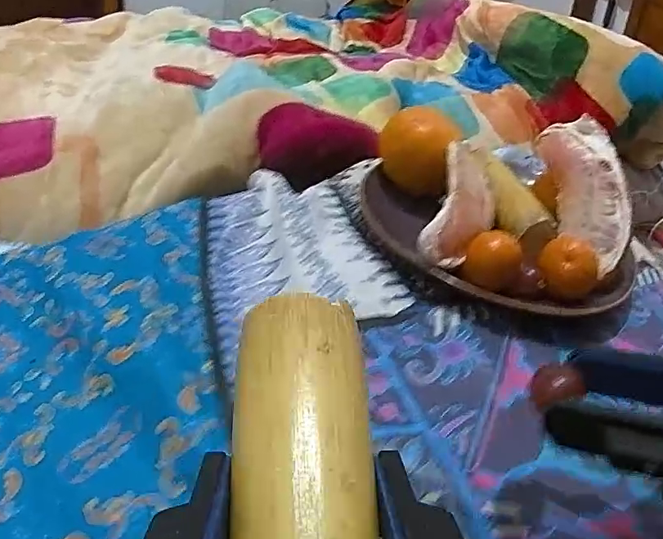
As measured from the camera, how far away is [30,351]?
0.734 ft

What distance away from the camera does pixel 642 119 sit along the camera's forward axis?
2.047 feet

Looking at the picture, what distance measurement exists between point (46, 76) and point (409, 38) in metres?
0.696

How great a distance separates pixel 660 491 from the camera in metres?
0.181

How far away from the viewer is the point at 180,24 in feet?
2.773

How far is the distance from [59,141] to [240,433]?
478 millimetres

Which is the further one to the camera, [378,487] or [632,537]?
[632,537]

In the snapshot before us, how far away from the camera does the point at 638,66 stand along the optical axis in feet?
1.969

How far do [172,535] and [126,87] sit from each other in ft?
1.851

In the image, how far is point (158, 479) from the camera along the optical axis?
177 mm

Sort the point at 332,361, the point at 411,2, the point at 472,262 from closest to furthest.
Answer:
1. the point at 332,361
2. the point at 472,262
3. the point at 411,2

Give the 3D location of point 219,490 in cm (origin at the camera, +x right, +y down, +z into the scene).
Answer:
(-2.3, 4.5, 9.5)

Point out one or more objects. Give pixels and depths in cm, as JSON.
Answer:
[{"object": "bedspread", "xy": [42, 385], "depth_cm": 20.9}, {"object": "fruit plate", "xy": [500, 295], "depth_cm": 26.6}]

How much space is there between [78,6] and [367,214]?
2.510m

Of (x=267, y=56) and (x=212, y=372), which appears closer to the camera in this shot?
(x=212, y=372)

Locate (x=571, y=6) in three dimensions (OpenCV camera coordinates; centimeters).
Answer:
(88.0, -99.8, 152.2)

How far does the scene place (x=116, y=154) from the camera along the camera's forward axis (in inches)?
18.58

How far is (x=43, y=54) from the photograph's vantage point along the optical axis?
602mm
